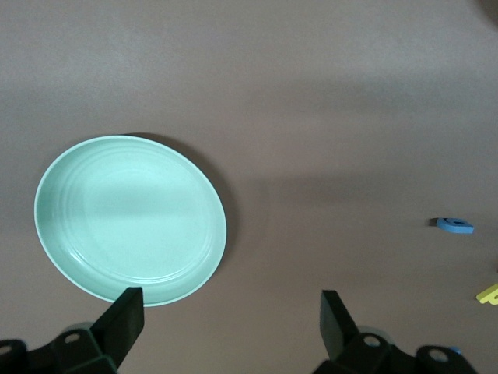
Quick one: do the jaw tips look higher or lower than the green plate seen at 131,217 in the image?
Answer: lower
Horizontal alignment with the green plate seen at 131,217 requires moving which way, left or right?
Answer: left
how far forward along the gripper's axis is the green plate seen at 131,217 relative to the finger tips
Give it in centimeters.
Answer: around 17.5 centimeters
